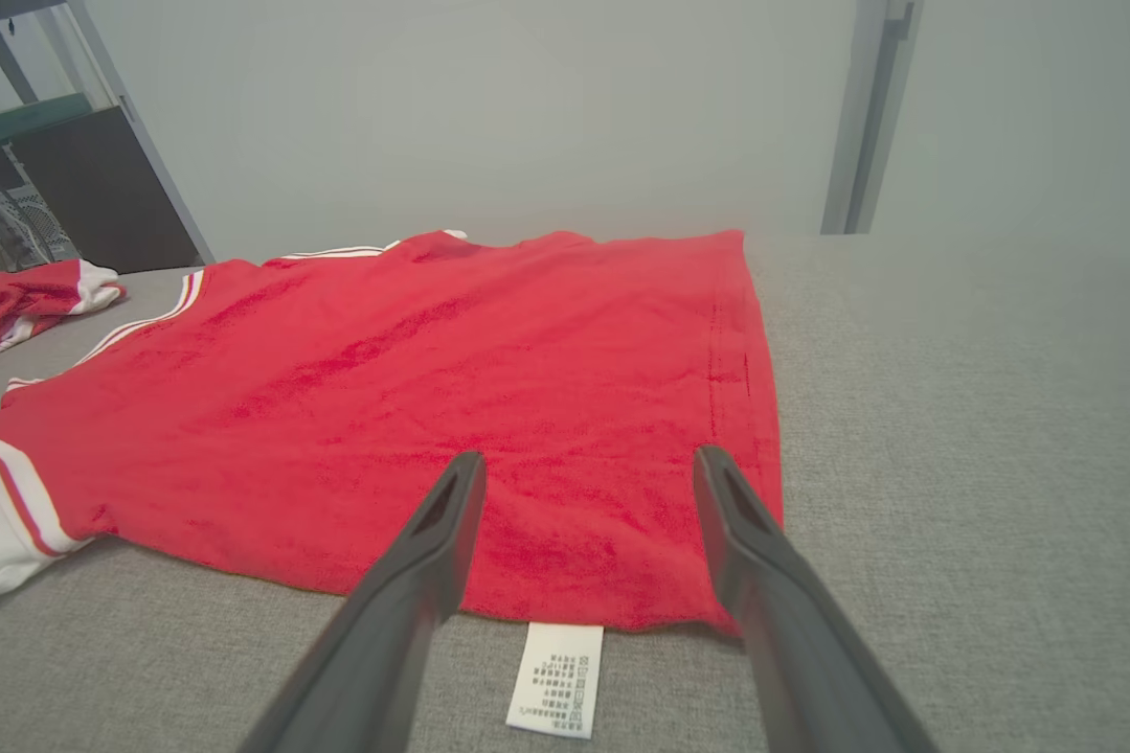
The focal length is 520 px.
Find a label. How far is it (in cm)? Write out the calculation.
Position in the image: (552, 681)
Opposite edges: (517, 674), (597, 684)
Apparent size = sqrt((597 - 517)^2 + (684 - 674)^2) = 81 px
Actual size: about 2.4 cm
Depth = focal length * actual size / apparent size = 520 * 2.4 / 81 = 15.4 cm
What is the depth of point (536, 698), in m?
0.146
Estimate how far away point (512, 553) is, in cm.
17.9
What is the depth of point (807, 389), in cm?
23.8
